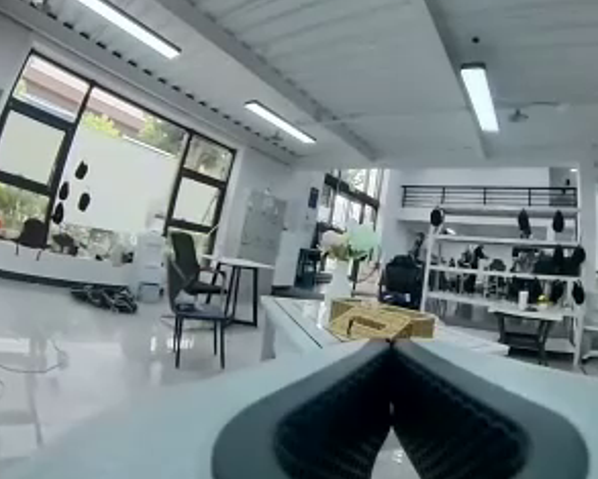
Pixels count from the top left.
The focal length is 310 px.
[request] What distance separates the spot at (468, 86) from the camera? Reply in plain English.
[reply] Depth: 206 cm.
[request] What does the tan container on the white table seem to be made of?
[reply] It seems to be made of a woven material such as wicker or straw.
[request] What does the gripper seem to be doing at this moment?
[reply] Its fingers are together and pointing toward a table, as if it is about to approach something there.
[request] farther from camera: the spot at (131, 60) or the spot at (329, 3)? Reply in plain English.
[reply] I'd go with the spot at (131, 60).
[request] What is the depth value of the woven box at (378, 318)? Reply in plain English.
[reply] The woven box at (378, 318) sits about 75 cm away.
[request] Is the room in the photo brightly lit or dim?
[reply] It is brightly lit, with daylight from the windows and long ceiling lights.
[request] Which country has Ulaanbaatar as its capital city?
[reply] Ulaanbaatar is the capital of Mongolia.
